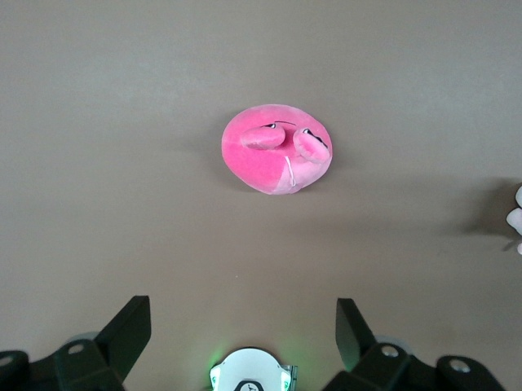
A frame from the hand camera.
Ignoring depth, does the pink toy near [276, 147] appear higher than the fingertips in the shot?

yes

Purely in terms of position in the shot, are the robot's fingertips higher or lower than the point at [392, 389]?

higher

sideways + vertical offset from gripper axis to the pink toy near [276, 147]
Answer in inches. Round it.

right by 1, up by 4

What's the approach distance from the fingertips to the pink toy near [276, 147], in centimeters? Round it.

31

